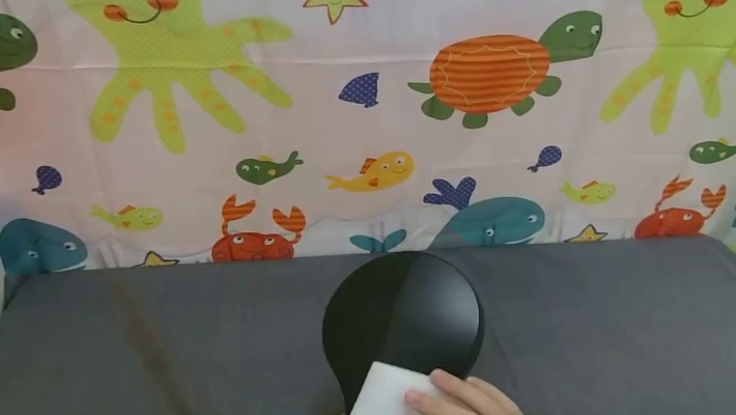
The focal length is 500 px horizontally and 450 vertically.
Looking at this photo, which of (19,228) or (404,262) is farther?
(19,228)

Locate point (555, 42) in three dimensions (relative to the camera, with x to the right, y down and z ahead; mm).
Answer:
(222, -216, 568)

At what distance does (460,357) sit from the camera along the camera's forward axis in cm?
35.8

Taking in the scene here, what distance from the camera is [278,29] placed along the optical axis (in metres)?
0.530

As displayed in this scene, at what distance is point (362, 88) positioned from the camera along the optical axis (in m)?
0.579

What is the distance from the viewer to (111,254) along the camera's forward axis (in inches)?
28.25

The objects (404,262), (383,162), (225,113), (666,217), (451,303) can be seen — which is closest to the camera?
(451,303)

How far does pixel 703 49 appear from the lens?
583 millimetres

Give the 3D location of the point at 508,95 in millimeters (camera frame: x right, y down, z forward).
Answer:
(174, -154, 606)

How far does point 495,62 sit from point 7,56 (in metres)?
0.532

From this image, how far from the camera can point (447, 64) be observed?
0.571 metres

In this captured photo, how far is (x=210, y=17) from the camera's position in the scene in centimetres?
51.7

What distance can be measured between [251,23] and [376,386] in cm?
41.1

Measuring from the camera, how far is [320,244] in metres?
0.734

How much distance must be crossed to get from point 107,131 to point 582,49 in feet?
1.866

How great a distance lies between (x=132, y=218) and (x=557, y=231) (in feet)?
1.965

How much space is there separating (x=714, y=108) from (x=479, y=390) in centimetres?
56.2

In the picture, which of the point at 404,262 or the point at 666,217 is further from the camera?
the point at 666,217

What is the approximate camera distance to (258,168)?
64.2 cm

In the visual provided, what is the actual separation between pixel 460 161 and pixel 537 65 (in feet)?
0.547

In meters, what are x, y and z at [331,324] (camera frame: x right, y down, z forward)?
(-0.029, 0.102, 0.412)

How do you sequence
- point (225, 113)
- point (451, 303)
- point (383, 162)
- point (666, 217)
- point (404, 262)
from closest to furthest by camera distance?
point (451, 303) < point (404, 262) < point (225, 113) < point (383, 162) < point (666, 217)

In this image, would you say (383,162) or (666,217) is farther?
(666,217)
